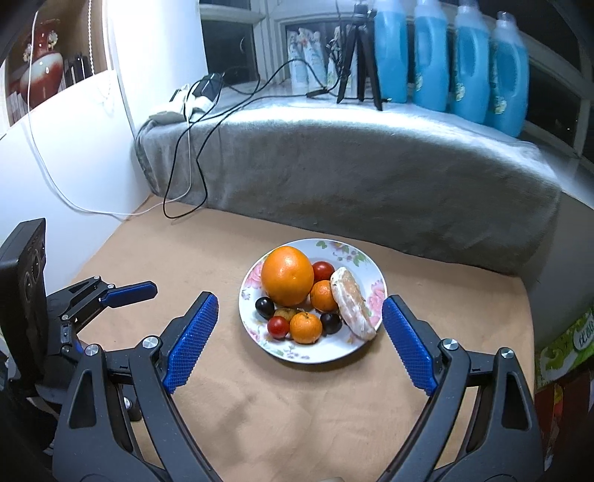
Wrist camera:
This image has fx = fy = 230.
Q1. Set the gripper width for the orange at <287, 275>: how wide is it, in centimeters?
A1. 6.8 centimeters

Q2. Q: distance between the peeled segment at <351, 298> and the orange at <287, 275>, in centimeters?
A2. 7.5 centimeters

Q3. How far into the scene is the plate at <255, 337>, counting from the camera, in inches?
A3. 8.8 inches

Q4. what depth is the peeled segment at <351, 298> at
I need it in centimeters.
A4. 21.3 centimeters

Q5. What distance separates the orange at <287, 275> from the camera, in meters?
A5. 0.249 meters

